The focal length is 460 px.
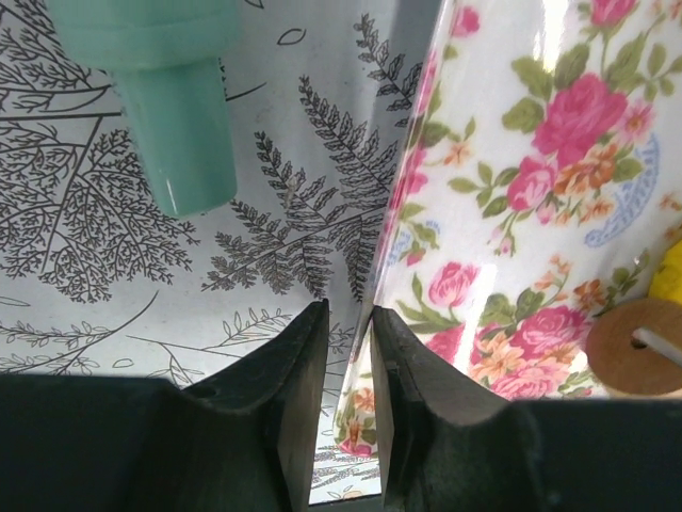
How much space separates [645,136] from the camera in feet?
0.436

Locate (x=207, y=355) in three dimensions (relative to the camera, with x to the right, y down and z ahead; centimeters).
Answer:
(-4.7, 3.5, 16.3)

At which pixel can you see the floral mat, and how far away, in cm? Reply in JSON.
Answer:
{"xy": [538, 107], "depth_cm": 12.4}

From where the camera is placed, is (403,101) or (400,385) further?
(403,101)

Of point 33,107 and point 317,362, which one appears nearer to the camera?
point 33,107

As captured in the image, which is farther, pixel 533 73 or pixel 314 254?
pixel 314 254

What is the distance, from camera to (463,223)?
14.3cm

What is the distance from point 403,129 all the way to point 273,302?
2.74 inches

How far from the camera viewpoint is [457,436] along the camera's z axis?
4.2cm

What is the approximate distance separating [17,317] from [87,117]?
7.1 centimetres

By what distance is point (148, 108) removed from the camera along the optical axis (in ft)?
0.285

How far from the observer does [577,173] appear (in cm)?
13.7

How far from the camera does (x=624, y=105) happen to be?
126 millimetres

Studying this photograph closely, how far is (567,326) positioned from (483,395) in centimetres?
12.0

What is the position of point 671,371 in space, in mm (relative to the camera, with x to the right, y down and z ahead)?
(108, 38, 145)

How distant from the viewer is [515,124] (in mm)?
126

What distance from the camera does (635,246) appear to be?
0.516ft

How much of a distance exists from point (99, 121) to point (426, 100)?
0.267 feet
